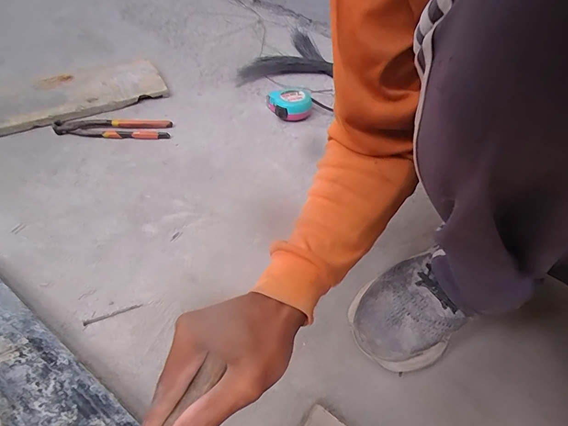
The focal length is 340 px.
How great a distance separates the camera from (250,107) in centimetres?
73.1

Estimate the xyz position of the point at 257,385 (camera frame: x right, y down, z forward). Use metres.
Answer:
(-0.018, 0.117, 0.232)

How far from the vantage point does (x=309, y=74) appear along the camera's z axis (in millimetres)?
812

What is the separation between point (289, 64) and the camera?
2.681 feet

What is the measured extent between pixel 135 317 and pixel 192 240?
132mm

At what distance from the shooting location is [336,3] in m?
0.283

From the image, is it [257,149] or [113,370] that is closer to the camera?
[113,370]

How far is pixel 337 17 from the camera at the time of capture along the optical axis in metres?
0.284

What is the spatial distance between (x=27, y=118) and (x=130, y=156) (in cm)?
25.1

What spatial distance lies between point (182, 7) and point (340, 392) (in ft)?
3.555

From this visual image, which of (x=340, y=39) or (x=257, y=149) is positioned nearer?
(x=340, y=39)

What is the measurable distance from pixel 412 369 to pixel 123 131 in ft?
2.068

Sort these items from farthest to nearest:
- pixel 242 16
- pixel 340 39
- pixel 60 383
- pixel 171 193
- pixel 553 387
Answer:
pixel 242 16, pixel 171 193, pixel 553 387, pixel 60 383, pixel 340 39

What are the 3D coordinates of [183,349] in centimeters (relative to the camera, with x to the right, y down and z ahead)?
(-6.9, 9.3, 23.3)

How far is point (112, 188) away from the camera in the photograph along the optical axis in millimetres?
579

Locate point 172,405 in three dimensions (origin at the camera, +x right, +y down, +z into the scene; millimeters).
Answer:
(-76, 131, 232)

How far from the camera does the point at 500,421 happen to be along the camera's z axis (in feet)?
1.295

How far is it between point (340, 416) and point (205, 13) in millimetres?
1036

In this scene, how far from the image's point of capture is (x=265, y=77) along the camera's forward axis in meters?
0.807

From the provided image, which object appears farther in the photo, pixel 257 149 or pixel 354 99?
pixel 257 149

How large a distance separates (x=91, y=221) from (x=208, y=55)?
1.754 feet

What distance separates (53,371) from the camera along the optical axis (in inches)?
14.12

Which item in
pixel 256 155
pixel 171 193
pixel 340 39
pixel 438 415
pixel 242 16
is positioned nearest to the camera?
pixel 340 39
